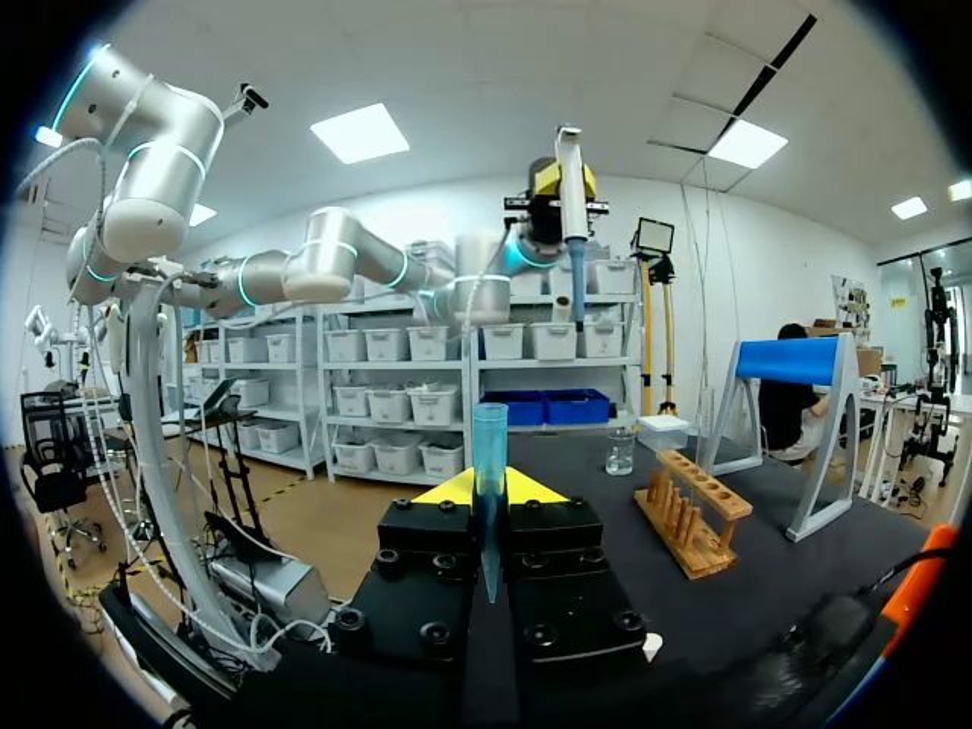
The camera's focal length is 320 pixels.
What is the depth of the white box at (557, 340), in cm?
203.6
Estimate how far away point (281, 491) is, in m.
1.91
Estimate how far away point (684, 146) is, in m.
1.85
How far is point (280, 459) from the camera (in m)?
2.29
